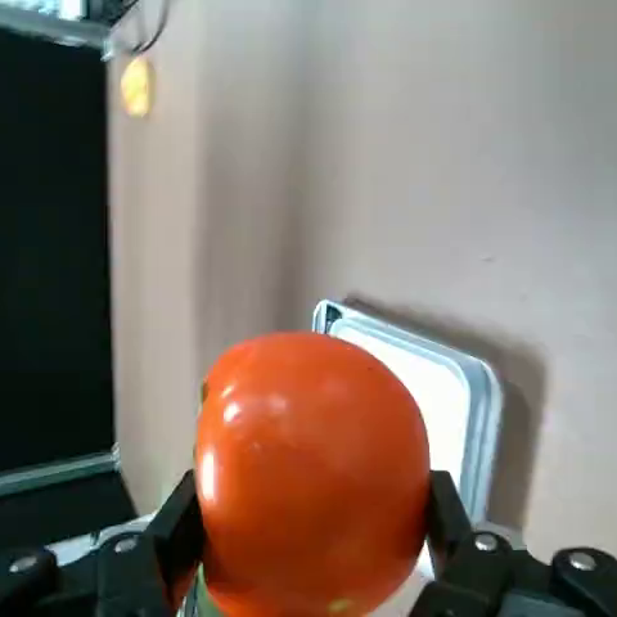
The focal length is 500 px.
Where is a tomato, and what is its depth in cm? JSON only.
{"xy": [311, 469], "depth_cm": 11.1}
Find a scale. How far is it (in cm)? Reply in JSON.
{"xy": [431, 378], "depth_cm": 30.4}
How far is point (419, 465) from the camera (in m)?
0.125
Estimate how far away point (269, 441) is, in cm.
11.3
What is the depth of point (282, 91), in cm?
50.1
